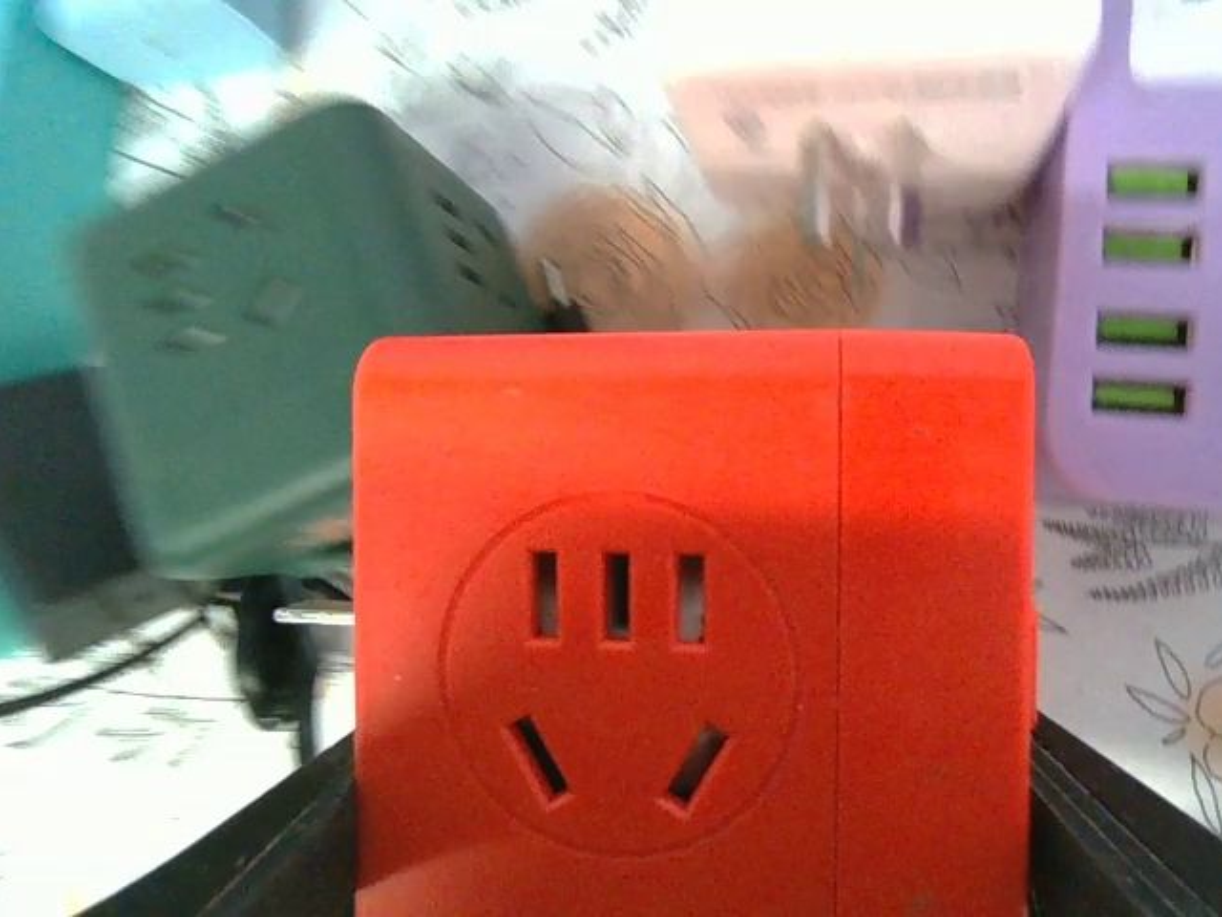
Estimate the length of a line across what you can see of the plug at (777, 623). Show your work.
Physical size ≈ 5.7 cm
Opposite edges: (356, 623), (1033, 623)
Size in the image = 1033 - 356 = 677 px
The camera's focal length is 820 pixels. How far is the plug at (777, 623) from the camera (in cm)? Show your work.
Distance from the camera = focal length · physical size / size in the image = 820 · 5.7 / 677 = 6.9 cm
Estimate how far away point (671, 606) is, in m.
0.069
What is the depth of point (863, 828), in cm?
6.8
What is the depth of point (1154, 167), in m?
0.116
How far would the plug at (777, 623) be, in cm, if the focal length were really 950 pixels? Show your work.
Distance from the camera = focal length · physical size / size in the image = 950 · 5.7 / 677 = 8.0 cm
